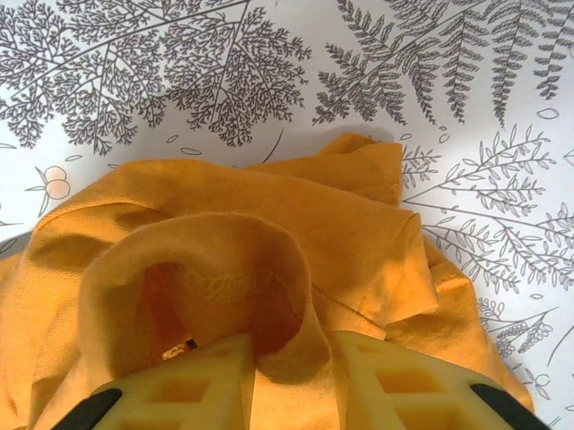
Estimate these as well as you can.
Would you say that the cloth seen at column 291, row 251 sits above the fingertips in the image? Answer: yes
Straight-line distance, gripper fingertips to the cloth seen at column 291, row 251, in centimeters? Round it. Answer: 3 centimeters
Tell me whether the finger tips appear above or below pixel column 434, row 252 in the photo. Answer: below
